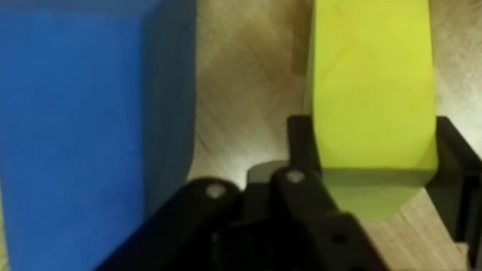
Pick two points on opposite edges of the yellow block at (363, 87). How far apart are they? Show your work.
Physical span ≈ 3.8 cm
Edges: (310, 90), (434, 85)
Span in pixels = √((434 - 310)² + (90 - 85)²) = 124 px
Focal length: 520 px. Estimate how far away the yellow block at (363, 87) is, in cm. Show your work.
Distance = focal length × physical span / span in pixels = 520 × 3.8 / 124 = 15.9 cm
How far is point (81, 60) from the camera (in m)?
0.119
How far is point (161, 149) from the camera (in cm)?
14.7
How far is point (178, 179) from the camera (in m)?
0.176
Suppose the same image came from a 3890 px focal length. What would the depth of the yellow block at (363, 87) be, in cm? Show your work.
Distance = focal length × physical span / span in pixels = 3890 × 3.8 / 124 = 119.2 cm
